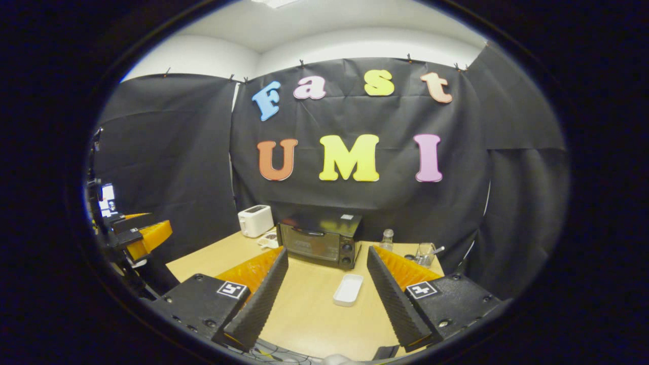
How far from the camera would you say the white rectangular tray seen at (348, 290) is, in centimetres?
roughly 45.4 centimetres

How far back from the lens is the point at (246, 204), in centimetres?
roughly 118.9 centimetres

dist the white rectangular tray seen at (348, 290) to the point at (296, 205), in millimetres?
roughly 701 millimetres

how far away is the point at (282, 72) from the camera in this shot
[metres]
roughly 0.941 metres

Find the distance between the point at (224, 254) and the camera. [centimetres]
roughly 64.8 centimetres

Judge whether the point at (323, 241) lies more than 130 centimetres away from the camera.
no

